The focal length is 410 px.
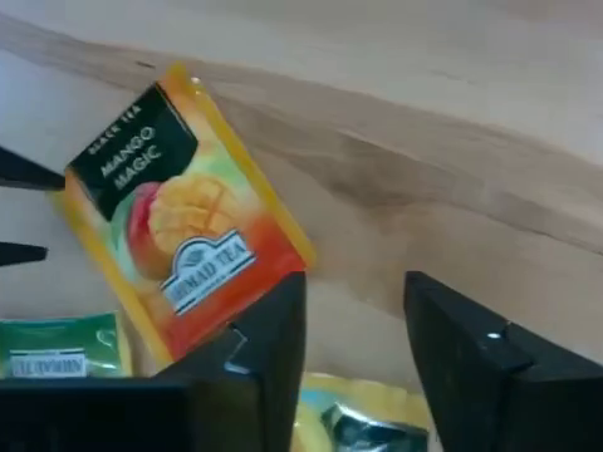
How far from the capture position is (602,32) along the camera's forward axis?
99 millimetres

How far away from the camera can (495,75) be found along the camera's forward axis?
0.11 meters

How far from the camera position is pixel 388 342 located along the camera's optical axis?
117mm

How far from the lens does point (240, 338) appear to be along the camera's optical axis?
0.227ft

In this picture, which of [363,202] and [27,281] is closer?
[363,202]

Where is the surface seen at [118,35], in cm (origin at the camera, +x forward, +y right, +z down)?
(14.0, -6.1, -6.4)

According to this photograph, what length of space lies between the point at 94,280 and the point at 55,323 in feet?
0.07

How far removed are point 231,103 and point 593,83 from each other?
0.331 feet

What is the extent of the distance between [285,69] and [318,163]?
0.100 ft

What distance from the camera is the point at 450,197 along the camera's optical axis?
111 mm

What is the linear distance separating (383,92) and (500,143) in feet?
0.12

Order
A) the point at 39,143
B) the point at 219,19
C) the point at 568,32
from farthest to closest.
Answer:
the point at 39,143 > the point at 219,19 > the point at 568,32

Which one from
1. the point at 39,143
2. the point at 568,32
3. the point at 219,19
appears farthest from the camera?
the point at 39,143

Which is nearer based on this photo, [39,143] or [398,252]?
[398,252]

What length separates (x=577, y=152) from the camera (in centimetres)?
10.1

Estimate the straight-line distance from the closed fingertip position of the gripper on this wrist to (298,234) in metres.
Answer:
0.03

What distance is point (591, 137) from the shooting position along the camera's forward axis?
100 millimetres

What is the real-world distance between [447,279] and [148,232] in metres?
0.09

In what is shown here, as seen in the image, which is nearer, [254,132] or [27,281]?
[254,132]

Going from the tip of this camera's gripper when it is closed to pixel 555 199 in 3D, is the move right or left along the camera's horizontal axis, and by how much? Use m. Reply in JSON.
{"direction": "right", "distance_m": 0.050}

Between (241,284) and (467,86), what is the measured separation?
0.09 meters

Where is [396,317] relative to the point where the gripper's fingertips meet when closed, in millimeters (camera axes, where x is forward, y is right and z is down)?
(8, 11, 9)

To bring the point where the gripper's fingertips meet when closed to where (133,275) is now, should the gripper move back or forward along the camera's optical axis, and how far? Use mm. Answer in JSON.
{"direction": "forward", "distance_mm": 29}

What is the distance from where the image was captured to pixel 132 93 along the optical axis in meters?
0.14

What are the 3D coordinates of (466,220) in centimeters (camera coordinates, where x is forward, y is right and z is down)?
(11.0, 4.6, -0.2)

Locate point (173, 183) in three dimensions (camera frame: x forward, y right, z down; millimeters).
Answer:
(132, -40, -13)

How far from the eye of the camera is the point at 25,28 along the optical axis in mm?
151
